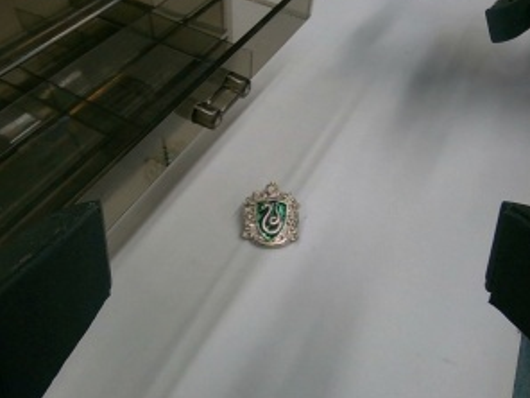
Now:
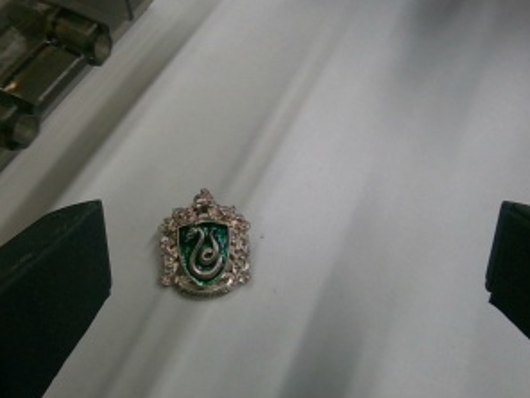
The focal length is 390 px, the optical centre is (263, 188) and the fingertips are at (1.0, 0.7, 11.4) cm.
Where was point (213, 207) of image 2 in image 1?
[277, 192]
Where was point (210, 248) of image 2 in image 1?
[275, 216]
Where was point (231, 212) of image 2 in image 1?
[288, 196]
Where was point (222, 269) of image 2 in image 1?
[281, 230]
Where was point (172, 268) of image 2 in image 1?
[250, 227]
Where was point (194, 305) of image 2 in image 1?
[262, 252]
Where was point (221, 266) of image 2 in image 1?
[280, 228]
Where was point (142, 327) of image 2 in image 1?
[228, 262]
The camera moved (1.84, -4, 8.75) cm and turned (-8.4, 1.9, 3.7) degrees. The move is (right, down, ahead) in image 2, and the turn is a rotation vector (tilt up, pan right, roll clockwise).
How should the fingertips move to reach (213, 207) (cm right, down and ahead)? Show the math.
Match in image 1: (277, 192)
Lens distortion: small
Corrected for the turn = (277, 192) rotated by (8.4, -1.9, -3.7) degrees = (262, 134)
Shift in y = 134 - 207 = -73 px
Pixels from centre = 134 - 188 = -54 px
Depth = (focal length · move down - pixels from centre · move ahead) / shift = (390 · (-4) - (-54) · 8.75) / (-73) = (-1560 - (-472.5)) / (-73) = -1087.5 / (-73) = 14.9 cm
Right of the camera = (x - centre x) · depth / focal length = (213 - 263) · 14.9 / 390 = -1.9 cm
Down from the camera = (y - centre y) · depth / focal length = (207 - 188) · 14.9 / 390 = 0.7 cm
From the fingertips = (right, down, depth) - fingertips = (-1.9, 0.7, 14.9) - (1.0, 0.7, 11.4) = (-2.9, 0.0, 3.5) cm
Between the fingers? no
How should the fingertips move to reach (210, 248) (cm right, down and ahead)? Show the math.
Match in image 1: (275, 216)
Lens distortion: small
Corrected for the turn = (275, 216) rotated by (8.4, -1.9, -3.7) degrees = (262, 158)
Shift in y = 158 - 248 = -90 px
Pixels from centre = 158 - 188 = -30 px
Depth = (focal length · move down - pixels from centre · move ahead) / shift = (390 · (-4) - (-30) · 8.75) / (-90) = (-1560 - (-262.5)) / (-90) = -1297.5 / (-90) = 14.4 cm
Right of the camera = (x - centre x) · depth / focal length = (210 - 263) · 14.4 / 390 = -2.0 cm
Down from the camera = (y - centre y) · depth / focal length = (248 - 188) · 14.4 / 390 = 2.2 cm
From the fingertips = (right, down, depth) - fingertips = (-2.0, 2.2, 14.4) - (1.0, 0.7, 11.4) = (-3.0, 1.5, 3.0) cm
Between the fingers? no
